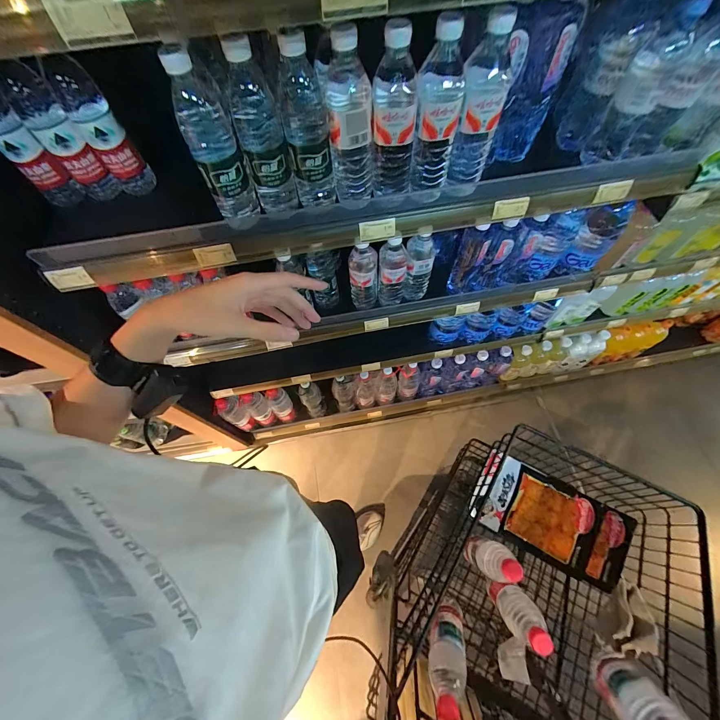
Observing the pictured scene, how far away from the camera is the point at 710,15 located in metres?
0.424

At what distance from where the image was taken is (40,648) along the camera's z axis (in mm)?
144

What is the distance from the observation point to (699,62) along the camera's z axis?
1.525 ft

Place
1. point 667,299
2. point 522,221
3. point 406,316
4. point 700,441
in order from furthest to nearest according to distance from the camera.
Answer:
point 700,441 > point 667,299 > point 406,316 > point 522,221

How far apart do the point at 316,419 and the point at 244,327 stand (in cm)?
112.7

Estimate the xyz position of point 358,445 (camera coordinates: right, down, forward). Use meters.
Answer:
(-0.009, 0.417, 1.538)

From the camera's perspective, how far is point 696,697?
50.1 cm

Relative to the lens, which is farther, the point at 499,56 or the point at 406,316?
the point at 406,316

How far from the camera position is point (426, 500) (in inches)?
55.70

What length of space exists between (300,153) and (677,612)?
1011mm

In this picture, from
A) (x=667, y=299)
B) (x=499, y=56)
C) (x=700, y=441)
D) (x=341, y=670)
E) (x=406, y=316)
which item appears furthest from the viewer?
(x=700, y=441)

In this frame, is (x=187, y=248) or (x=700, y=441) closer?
(x=187, y=248)

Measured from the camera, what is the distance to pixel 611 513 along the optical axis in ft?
2.388

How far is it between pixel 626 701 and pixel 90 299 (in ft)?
3.429

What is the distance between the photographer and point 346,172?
0.513 m

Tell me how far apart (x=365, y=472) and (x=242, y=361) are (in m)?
0.795

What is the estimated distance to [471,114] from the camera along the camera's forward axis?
454mm

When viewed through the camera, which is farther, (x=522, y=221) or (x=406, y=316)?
(x=406, y=316)

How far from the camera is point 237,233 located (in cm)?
55.6

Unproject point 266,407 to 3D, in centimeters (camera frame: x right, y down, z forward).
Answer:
(-37.3, 18.8, 125.7)

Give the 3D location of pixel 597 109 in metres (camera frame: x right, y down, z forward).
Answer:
(0.411, -0.434, 0.550)

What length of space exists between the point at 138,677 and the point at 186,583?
0.064m

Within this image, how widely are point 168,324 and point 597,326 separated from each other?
1352 mm
